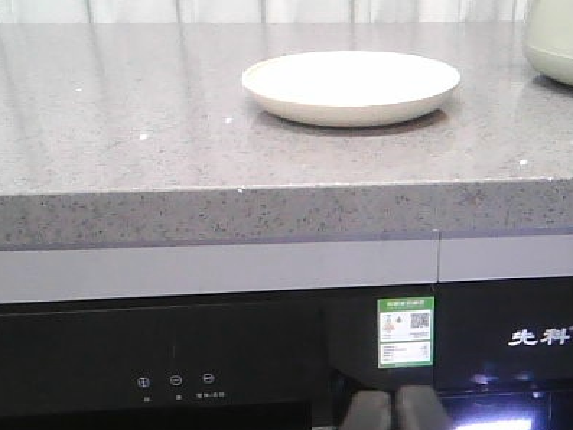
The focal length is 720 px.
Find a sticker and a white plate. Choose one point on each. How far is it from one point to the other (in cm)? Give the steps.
Sticker: at (404, 318), depth ≈ 55.5 cm
White plate: at (335, 87), depth ≈ 68.9 cm
Offset across the image ≈ 22.0 cm
Depth offset = 68.9 - 55.5 = 13.4 cm
Total distance = sqrt(offset across the image^2 + depth offset^2) = sqrt(22.0^2 + 13.4^2) = 25.8 cm
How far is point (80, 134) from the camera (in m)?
0.577
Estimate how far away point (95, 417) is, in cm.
56.4
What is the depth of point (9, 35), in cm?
93.9
